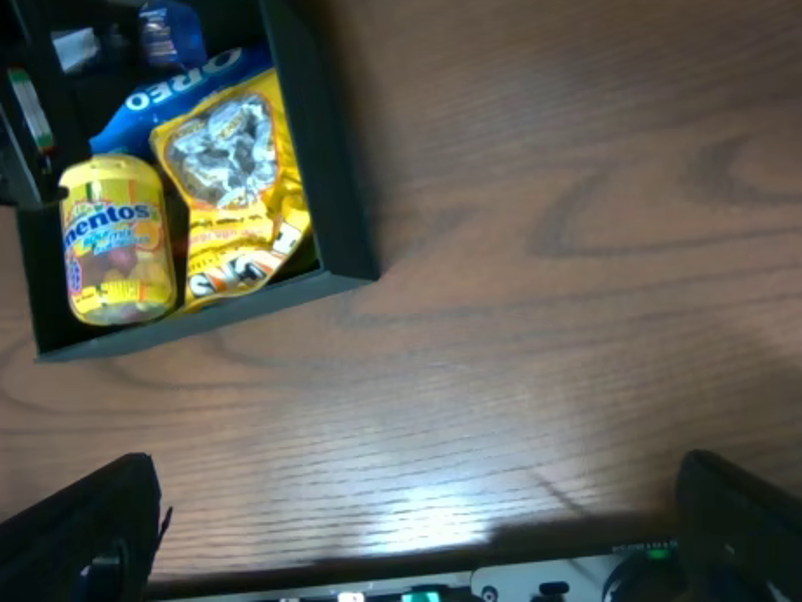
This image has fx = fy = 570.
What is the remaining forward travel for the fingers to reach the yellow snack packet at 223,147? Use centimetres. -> about 26 cm
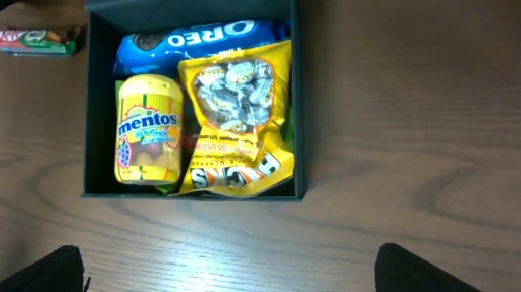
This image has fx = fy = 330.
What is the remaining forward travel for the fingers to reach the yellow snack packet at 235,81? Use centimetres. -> about 22 cm
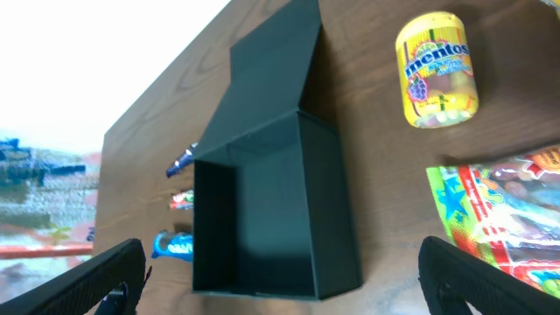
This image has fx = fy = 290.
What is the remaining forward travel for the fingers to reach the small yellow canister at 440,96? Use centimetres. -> about 15 cm
